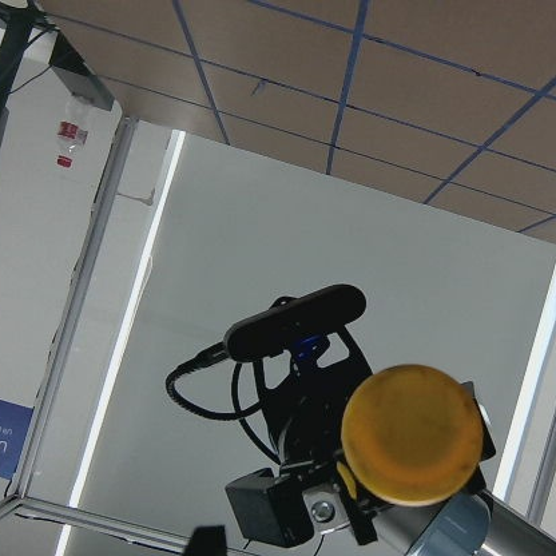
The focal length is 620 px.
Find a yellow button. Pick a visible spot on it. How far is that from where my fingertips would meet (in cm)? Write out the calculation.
Where the fingertips would meet: at (391, 544), depth ≈ 16.0 cm
Yellow button: at (413, 431), depth ≈ 16.8 cm
Forward = object depth - fingertip depth = 16.8 - 16.0 = 0.8 cm
Right of the fingertips ≈ 0.6 cm
Down from the fingertips ≈ -2.8 cm
Total distance = √(forward² + right² + down²) = √(0.8² + 0.6² + (-2.8)²) = 3.0 cm
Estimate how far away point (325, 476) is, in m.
0.269
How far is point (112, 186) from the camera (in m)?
1.407
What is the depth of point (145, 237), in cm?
259.8
